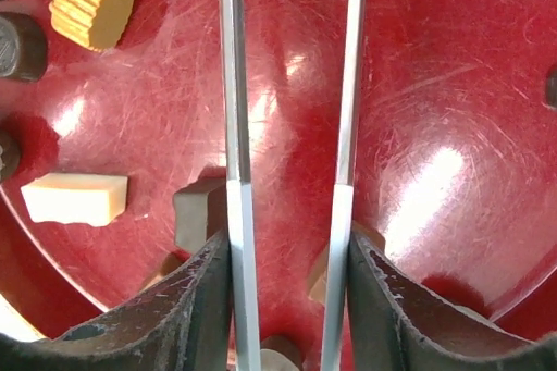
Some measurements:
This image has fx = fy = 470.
<question>Is the plate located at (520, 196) positioned less than 3 inches from the arm's fingertips? (Y/N)</question>
<answer>N</answer>
